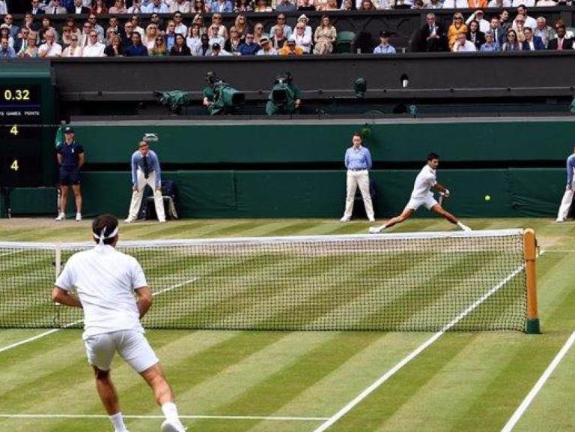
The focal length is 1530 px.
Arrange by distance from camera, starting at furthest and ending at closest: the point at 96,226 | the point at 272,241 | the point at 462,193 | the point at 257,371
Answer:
the point at 462,193, the point at 272,241, the point at 257,371, the point at 96,226

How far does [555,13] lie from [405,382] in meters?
23.1

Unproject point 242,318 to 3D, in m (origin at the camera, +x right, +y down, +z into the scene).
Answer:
(-0.63, 1.42, 21.27)

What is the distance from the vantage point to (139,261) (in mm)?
27863

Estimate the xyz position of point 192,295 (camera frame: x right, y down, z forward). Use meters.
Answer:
(-1.46, 1.23, 23.61)

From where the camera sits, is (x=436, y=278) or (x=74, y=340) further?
(x=436, y=278)

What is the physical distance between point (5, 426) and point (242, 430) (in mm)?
2324

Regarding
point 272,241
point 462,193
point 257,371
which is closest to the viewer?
point 257,371

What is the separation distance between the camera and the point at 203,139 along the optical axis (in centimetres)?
3693

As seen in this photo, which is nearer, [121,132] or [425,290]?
[425,290]

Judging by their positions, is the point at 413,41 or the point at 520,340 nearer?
the point at 520,340

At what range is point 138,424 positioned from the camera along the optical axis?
48.1 ft

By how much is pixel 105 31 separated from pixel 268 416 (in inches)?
1041

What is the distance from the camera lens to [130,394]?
16115mm

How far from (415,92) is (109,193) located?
7831 mm

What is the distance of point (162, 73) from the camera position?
125 feet

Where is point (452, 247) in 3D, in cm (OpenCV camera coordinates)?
(311, 60, 2884)

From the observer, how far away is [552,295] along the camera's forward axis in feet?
75.2

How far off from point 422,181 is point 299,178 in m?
5.97

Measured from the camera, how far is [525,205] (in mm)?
35498

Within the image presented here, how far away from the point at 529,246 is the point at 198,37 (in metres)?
20.2

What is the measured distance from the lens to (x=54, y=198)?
37573 mm

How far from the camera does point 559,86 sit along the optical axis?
120ft
